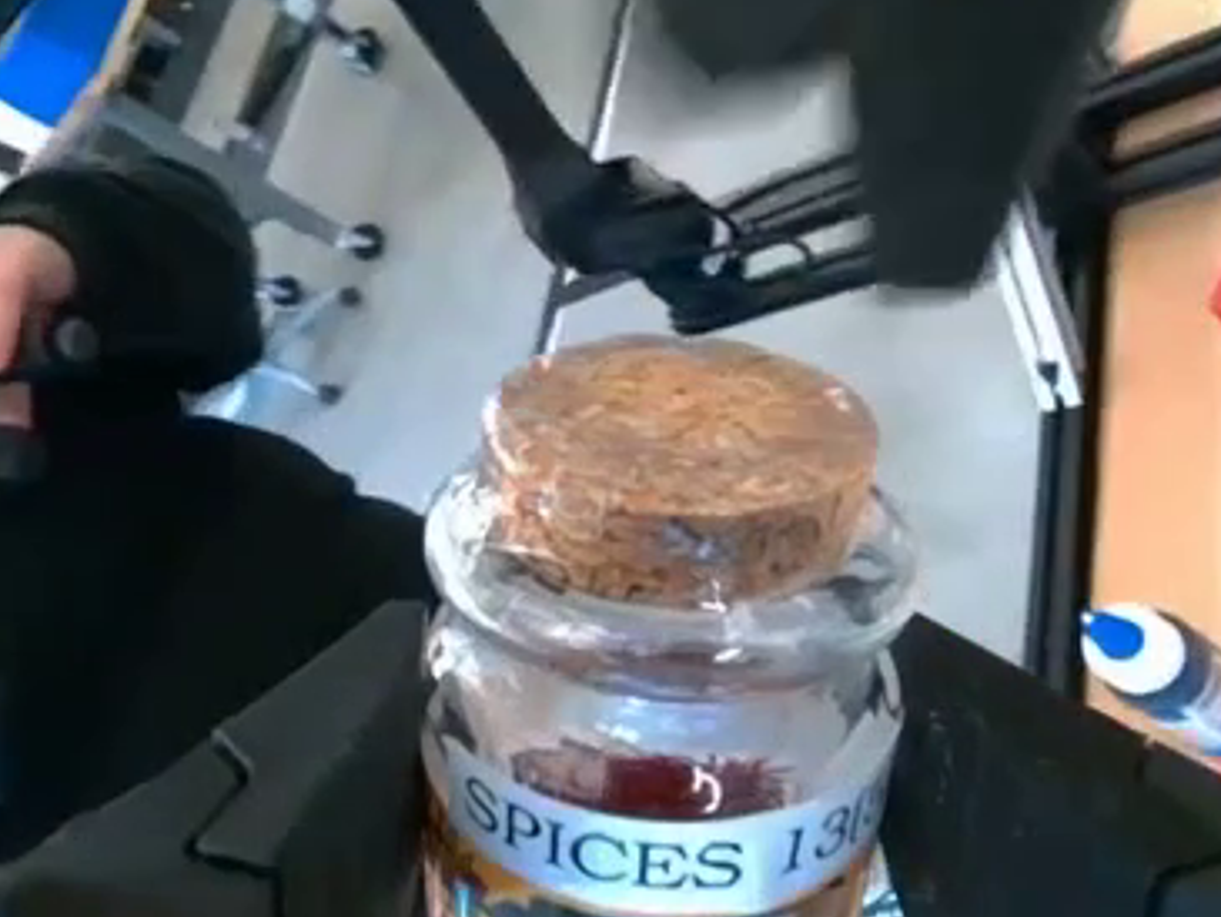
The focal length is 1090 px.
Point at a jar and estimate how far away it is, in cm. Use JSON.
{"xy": [670, 547], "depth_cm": 7.4}
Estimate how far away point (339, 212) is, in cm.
402.6
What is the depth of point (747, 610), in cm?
7.5
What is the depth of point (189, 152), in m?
3.256
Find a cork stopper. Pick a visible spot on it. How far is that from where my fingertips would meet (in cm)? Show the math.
Where the fingertips would meet: at (655, 653), depth ~ 10.9 cm
Cork stopper: at (677, 446), depth ~ 8.0 cm
Forward = object depth - fingertip depth = 8.0 - 10.9 = -2.9 cm
Right of the fingertips ~ -0.1 cm
Down from the fingertips ~ -2.0 cm
Straight-line distance = sqrt(forward**2 + right**2 + down**2) = sqrt((-2.9)**2 + (-0.1)**2 + (-2.0)**2) = 3.5 cm
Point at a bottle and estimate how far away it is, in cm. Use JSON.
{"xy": [1162, 664], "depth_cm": 35.2}
